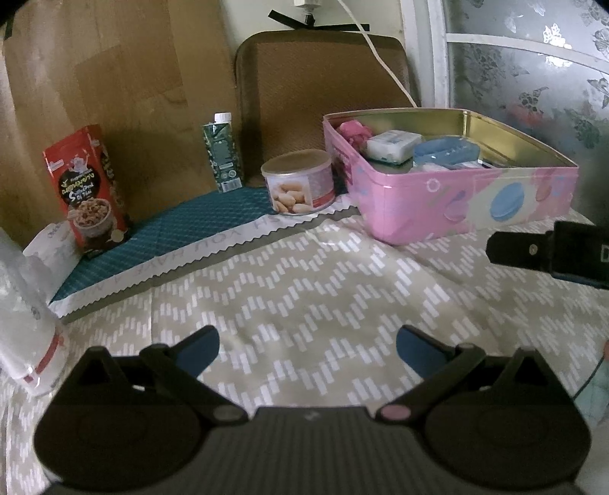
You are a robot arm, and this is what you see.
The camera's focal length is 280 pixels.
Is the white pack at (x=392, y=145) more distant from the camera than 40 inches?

No

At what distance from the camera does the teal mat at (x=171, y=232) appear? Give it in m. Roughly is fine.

Close to 0.34 metres.

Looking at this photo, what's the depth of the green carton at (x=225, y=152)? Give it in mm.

Looks like 402 millimetres.

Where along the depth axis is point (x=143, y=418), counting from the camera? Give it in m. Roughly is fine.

Around 0.05 metres.

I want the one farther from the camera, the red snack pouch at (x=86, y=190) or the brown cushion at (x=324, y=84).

It's the brown cushion.

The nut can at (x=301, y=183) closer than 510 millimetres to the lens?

Yes

